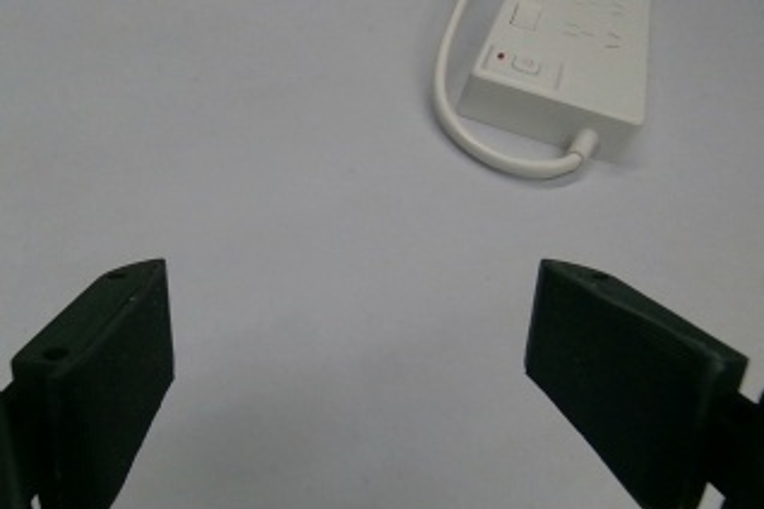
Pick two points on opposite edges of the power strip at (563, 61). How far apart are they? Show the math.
Actual size ≈ 8.2 cm
Edge pixels: (489, 40), (644, 85)
Apparent size = √((644 - 489)² + (85 - 40)²) = 161 px
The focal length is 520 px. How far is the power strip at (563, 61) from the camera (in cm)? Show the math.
Depth = focal length × actual size / apparent size = 520 × 8.2 / 161 = 26.5 cm
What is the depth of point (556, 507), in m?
0.158
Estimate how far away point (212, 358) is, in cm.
17.9
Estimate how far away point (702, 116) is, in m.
0.295
